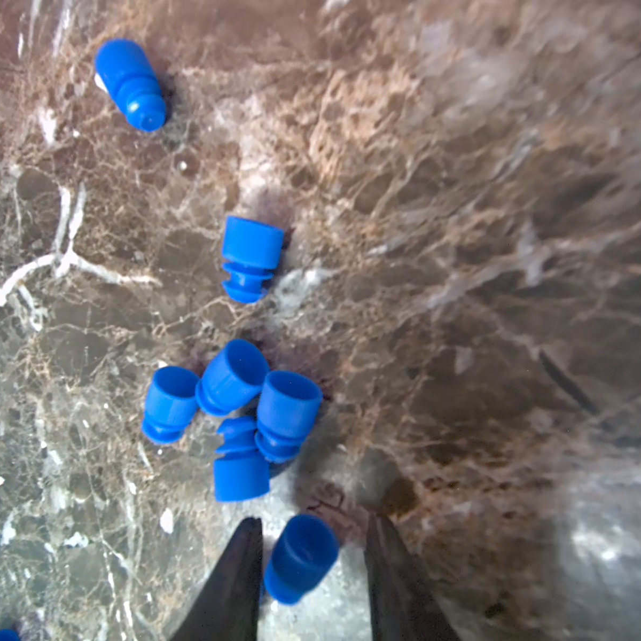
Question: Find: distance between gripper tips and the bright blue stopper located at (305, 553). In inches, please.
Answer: 0.2 inches.

